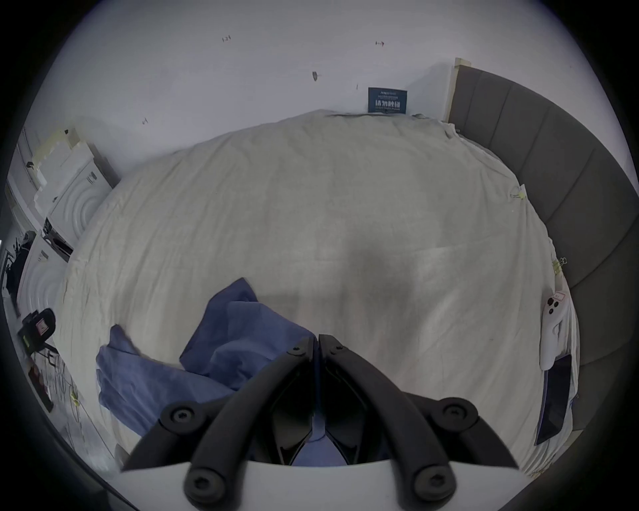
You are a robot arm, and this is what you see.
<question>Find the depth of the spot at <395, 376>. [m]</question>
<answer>roughly 0.177 meters</answer>
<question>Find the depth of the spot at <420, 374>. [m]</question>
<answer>roughly 0.172 meters</answer>
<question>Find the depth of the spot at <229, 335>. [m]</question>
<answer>roughly 0.210 meters</answer>
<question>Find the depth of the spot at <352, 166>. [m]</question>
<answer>roughly 0.371 meters</answer>
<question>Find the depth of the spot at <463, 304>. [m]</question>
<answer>roughly 0.200 meters</answer>
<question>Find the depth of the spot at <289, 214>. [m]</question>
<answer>roughly 0.314 meters</answer>
